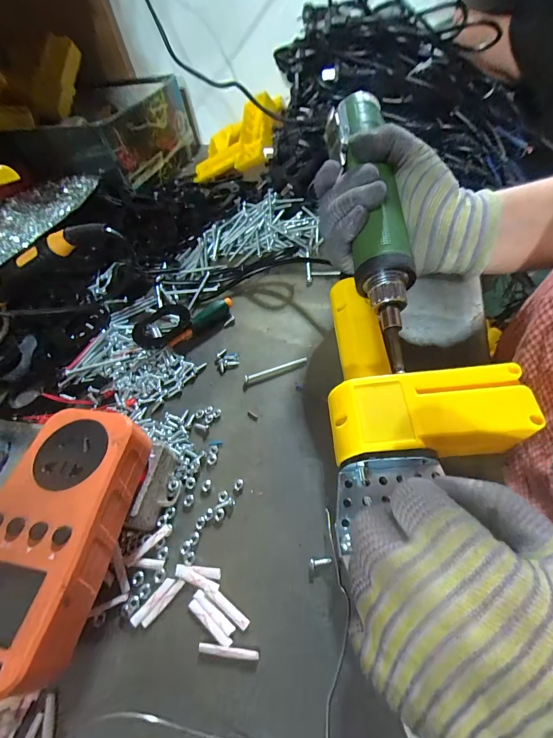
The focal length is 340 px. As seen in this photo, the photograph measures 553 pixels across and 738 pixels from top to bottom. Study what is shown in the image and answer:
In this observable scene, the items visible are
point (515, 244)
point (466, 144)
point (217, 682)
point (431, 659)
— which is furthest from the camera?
point (466, 144)

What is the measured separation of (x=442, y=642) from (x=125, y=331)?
1.095ft

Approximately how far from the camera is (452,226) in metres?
0.242

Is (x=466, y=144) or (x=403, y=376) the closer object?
(x=403, y=376)

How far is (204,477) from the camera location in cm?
23.9

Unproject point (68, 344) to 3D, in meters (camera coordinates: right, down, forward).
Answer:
(-0.206, -0.024, 0.335)

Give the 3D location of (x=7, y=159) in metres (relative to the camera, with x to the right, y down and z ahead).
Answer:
(-0.380, -0.296, 0.479)

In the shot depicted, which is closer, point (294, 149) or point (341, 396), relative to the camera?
point (341, 396)

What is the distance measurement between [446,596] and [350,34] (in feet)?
1.940

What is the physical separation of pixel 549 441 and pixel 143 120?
1.959ft

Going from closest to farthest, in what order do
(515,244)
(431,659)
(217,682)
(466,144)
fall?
(431,659) < (217,682) < (515,244) < (466,144)

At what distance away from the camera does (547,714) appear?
0.107 m

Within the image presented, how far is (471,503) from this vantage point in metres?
0.160

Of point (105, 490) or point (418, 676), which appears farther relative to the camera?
point (105, 490)

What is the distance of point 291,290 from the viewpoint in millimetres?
361

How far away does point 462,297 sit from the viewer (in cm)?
31.6

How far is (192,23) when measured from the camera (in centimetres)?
51.7

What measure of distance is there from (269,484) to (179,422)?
8.9 cm

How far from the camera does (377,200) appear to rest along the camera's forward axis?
23.3 centimetres

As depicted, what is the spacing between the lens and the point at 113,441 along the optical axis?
0.622ft

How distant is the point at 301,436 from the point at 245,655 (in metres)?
0.131

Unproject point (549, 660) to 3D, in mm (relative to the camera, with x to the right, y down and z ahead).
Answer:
(87, 92, 107)
